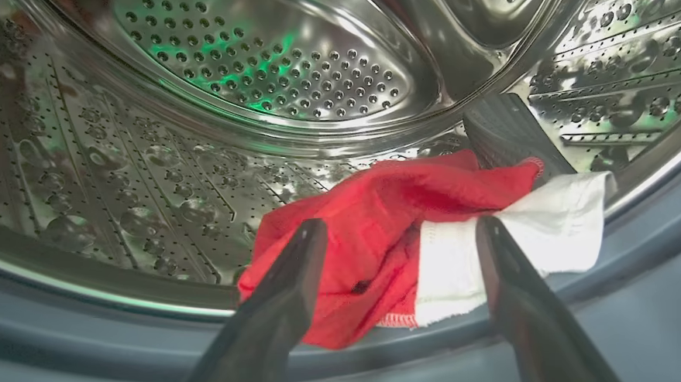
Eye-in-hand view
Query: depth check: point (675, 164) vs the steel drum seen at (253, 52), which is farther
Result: The steel drum seen at (253, 52)
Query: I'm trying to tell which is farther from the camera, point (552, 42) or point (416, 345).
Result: Point (552, 42)
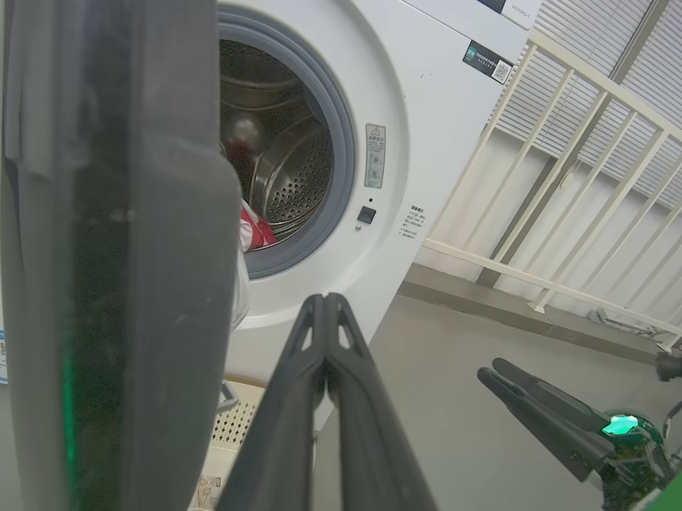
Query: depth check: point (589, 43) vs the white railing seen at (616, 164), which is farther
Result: The white railing seen at (616, 164)
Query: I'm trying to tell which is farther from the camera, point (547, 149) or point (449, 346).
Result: Point (547, 149)
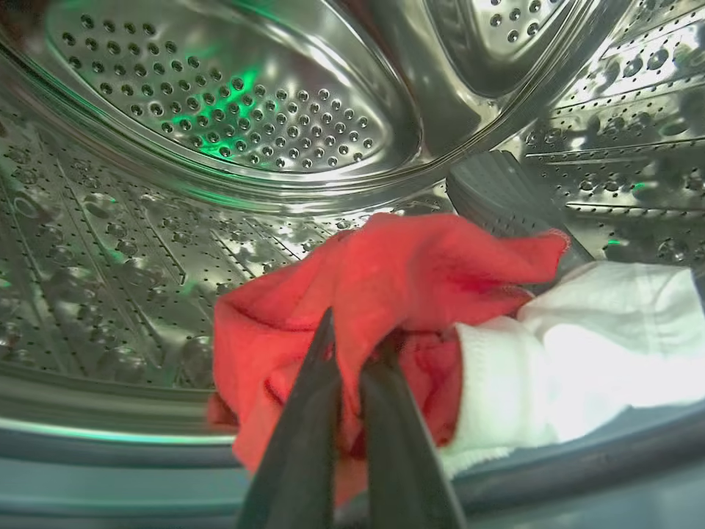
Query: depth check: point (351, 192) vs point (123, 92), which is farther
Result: Point (351, 192)
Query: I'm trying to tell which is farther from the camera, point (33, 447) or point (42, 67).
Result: Point (42, 67)
